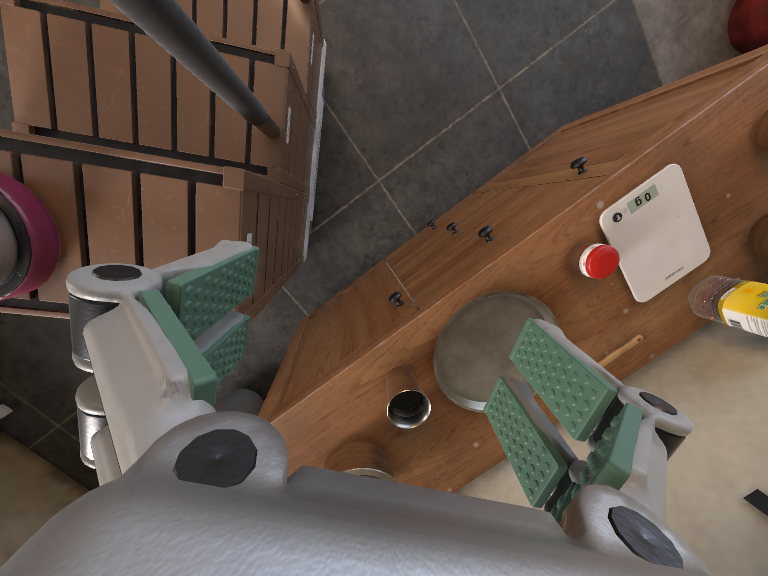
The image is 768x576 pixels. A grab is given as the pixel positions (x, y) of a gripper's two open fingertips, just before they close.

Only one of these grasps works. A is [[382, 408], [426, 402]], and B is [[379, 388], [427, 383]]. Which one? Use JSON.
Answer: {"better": "B", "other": "misses"}

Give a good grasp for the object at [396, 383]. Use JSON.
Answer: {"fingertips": [[382, 392], [422, 378]]}

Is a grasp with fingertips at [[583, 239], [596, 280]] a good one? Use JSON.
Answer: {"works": true}

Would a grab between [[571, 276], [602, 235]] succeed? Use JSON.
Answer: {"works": true}

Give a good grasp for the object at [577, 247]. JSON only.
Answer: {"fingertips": [[583, 280], [599, 237]]}

